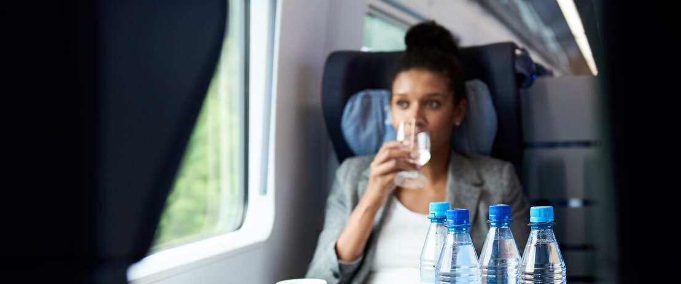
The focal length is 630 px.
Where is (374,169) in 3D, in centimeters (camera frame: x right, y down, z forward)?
(10, 9, 198)

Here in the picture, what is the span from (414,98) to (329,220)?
51 centimetres

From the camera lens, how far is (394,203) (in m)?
2.17

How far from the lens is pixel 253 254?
2.12 m

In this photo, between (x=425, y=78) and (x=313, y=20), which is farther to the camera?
(x=313, y=20)

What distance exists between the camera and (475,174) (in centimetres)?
212

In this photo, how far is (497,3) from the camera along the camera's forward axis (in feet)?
17.5

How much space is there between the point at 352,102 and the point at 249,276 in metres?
0.71

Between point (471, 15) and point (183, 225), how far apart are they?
339 centimetres

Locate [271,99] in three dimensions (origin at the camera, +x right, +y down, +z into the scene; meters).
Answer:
(-0.25, -0.15, 2.30)

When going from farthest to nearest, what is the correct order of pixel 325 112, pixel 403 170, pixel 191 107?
pixel 325 112, pixel 403 170, pixel 191 107

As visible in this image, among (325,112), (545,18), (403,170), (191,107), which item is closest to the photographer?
(191,107)

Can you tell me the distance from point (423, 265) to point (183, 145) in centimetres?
107

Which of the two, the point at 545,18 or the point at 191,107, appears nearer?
the point at 191,107

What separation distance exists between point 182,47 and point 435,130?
1.89 metres

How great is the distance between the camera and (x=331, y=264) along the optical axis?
202 cm

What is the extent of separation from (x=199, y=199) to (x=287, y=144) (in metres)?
0.43

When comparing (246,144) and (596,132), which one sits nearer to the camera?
(596,132)

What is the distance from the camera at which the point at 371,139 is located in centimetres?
228

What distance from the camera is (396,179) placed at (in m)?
2.02

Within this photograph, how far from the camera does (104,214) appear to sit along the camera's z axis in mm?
273

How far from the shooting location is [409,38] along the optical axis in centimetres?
228

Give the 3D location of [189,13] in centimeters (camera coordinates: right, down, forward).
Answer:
(-8, -7, 33)
